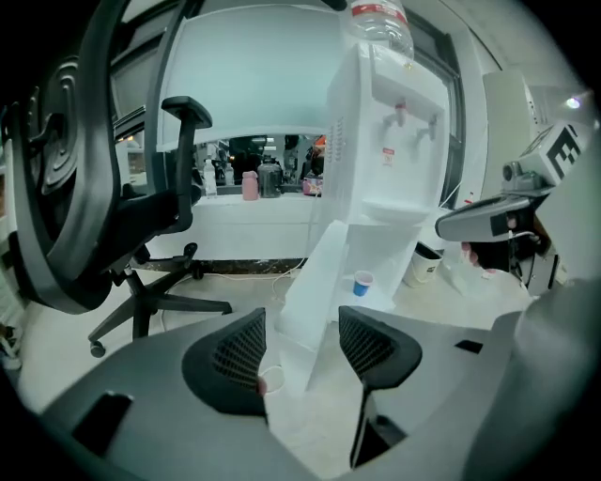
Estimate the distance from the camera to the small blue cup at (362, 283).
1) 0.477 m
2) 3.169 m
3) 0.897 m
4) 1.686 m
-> 1
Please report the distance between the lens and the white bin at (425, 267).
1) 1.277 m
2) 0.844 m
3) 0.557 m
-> 3
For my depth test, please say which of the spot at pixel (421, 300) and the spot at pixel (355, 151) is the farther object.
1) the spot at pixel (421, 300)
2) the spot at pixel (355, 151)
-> 1
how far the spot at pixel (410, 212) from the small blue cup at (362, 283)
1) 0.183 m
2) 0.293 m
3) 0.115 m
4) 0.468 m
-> 2
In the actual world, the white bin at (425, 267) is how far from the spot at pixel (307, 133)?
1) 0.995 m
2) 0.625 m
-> 1
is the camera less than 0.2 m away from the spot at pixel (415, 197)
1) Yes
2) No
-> 2
